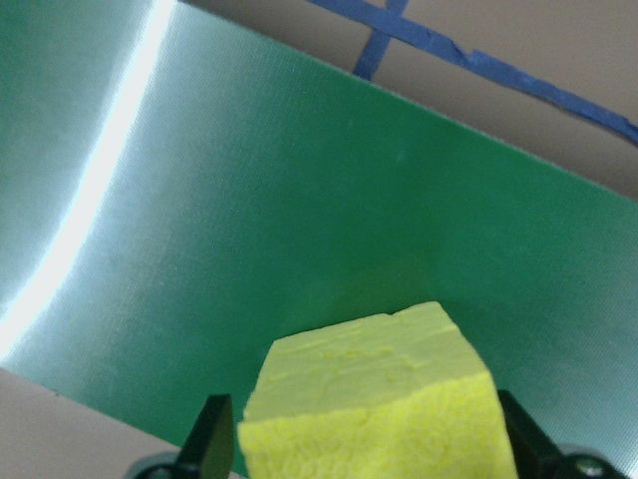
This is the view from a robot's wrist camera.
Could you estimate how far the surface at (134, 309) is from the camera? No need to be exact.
167 millimetres
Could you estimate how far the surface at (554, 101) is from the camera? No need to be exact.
213 millimetres
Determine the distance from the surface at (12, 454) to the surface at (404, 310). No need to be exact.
253 millimetres
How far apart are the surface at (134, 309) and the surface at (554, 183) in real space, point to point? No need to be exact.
152 millimetres
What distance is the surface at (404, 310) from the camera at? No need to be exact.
160 millimetres
